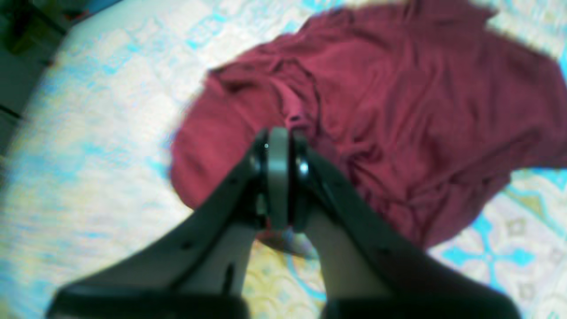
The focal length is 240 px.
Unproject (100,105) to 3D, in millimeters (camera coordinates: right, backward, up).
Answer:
(-372, -489, 112)

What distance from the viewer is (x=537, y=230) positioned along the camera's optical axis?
0.184 metres

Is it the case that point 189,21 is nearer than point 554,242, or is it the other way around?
point 554,242

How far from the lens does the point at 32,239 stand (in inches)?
15.52

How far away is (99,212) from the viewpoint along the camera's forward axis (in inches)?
14.25

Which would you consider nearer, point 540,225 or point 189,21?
point 540,225

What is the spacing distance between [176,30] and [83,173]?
13.20 inches

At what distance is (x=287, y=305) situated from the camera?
0.722ft

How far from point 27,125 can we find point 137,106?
365 mm

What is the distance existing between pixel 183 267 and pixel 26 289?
0.493m

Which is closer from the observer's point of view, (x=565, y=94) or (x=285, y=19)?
(x=565, y=94)

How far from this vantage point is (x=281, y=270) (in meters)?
0.236

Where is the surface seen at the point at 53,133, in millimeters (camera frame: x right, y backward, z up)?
(-487, -509, 56)

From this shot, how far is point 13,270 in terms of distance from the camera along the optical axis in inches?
14.84

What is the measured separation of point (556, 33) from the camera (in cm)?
24.2

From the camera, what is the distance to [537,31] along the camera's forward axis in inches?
9.84

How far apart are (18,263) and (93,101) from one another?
316 millimetres
